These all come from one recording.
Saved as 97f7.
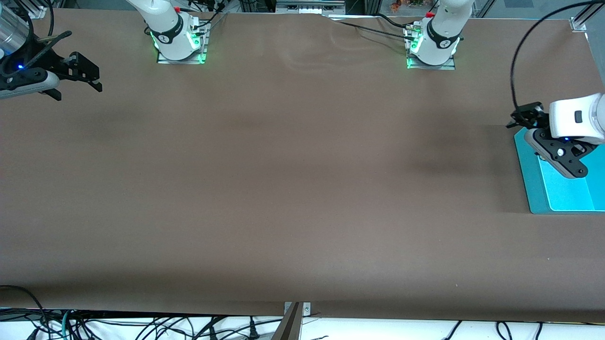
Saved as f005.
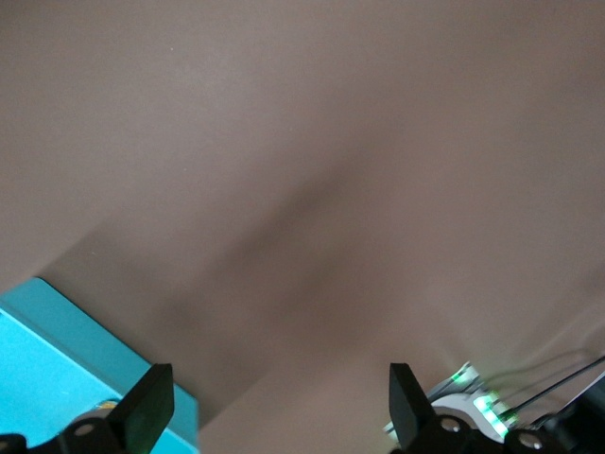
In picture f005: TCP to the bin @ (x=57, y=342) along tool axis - 9.5 inches.
